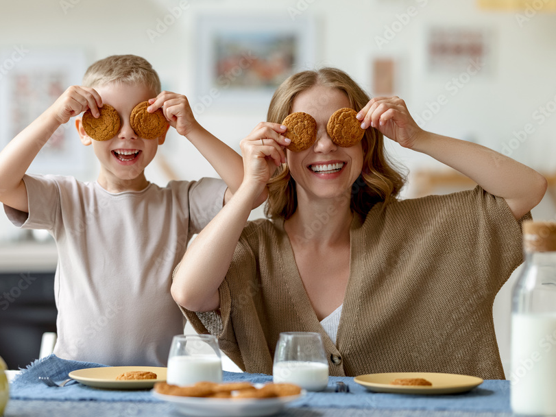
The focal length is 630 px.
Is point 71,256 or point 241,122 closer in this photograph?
point 71,256

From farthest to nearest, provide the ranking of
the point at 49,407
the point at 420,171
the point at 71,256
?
1. the point at 420,171
2. the point at 71,256
3. the point at 49,407

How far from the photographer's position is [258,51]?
3848 mm

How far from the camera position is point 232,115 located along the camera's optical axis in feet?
12.7

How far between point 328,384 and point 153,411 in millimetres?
361

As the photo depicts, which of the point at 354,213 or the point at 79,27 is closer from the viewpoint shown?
the point at 354,213

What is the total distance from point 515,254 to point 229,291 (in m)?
0.68

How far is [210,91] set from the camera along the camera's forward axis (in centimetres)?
386

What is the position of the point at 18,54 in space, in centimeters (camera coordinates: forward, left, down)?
(382, 159, -95)

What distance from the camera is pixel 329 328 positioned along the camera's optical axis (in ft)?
4.80

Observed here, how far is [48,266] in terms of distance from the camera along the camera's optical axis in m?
3.37

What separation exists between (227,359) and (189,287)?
0.46m

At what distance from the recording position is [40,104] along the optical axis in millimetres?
3864

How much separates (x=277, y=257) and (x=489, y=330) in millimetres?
531

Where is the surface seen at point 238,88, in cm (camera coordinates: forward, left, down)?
(386, 24, -73)

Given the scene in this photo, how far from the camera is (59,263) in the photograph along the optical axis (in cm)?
156

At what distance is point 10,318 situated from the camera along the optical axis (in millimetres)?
3391

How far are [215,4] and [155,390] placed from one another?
10.7ft

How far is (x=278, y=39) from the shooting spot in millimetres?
3842

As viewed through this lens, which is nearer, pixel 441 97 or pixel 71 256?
pixel 71 256

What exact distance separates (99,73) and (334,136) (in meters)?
0.60

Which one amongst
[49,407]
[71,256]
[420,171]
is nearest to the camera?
[49,407]

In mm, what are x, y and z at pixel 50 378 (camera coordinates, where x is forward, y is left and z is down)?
(1199, 438, 326)
